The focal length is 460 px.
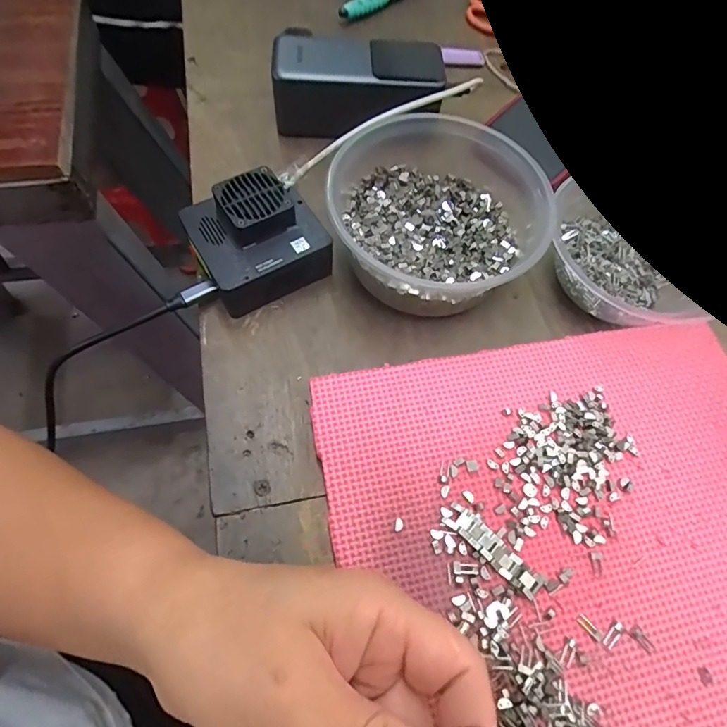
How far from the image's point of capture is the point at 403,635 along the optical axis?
5.91 inches

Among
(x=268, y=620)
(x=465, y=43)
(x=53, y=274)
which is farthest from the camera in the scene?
(x=53, y=274)

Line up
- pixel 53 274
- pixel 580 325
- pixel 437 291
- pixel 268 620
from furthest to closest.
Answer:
pixel 53 274, pixel 580 325, pixel 437 291, pixel 268 620

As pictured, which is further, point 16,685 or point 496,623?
point 16,685

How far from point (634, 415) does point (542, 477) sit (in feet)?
0.247

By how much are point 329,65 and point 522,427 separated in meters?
0.304

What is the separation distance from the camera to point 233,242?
11.18 inches

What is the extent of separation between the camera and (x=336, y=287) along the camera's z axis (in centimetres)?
32.0

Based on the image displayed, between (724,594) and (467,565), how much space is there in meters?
0.135

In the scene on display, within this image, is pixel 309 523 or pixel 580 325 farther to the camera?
pixel 580 325

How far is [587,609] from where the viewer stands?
22.7 centimetres

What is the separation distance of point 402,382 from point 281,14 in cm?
41.1

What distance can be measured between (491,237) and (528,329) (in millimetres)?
68

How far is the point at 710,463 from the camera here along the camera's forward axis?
26.5cm

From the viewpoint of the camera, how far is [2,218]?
1.423 ft

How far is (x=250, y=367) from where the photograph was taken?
0.931 feet

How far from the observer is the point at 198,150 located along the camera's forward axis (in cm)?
36.8

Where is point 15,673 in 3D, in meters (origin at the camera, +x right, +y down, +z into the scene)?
(-0.214, 0.191, 0.282)

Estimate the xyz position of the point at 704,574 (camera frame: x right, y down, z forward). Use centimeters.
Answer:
(17.9, 11.0, 23.9)

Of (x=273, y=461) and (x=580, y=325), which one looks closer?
(x=273, y=461)

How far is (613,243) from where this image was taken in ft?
1.036

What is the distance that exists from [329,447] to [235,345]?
0.305 feet

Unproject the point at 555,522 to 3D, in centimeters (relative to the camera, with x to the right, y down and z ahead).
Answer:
(10.2, 8.4, 24.2)
